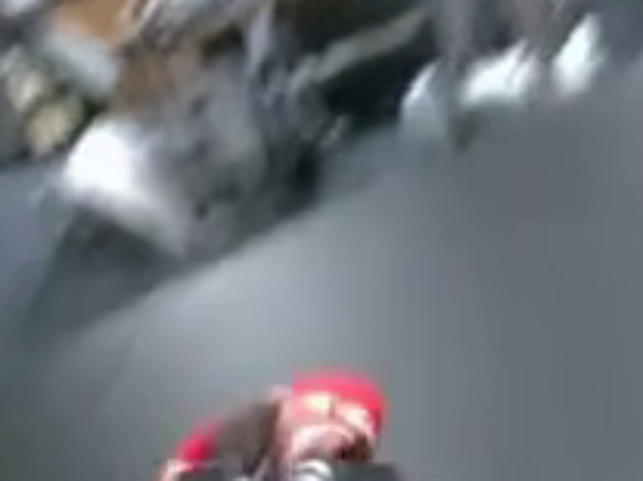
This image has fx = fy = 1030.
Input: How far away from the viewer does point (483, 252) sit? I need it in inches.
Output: Approx. 19.0 inches
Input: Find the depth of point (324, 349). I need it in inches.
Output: Approx. 17.7 inches
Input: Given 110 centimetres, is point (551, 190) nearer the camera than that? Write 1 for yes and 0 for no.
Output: 1
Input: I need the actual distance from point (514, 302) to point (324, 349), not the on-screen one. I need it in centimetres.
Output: Approx. 8.3 centimetres
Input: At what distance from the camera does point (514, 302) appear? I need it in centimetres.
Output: Approx. 43.1 centimetres
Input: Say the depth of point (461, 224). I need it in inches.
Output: Approx. 20.2 inches
